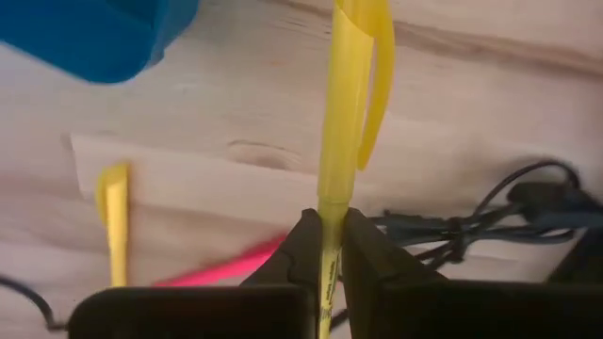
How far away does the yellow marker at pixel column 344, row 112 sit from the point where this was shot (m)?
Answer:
Roughly 0.082 m
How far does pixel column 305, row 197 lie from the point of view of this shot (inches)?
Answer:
Roughly 7.9 in
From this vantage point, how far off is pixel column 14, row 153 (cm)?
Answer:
Roughly 18.3 cm
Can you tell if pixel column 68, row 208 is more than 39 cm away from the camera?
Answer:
No
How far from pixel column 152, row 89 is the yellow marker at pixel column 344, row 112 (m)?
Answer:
Roughly 0.128 m
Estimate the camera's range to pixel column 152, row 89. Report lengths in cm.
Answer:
Roughly 16.6 cm
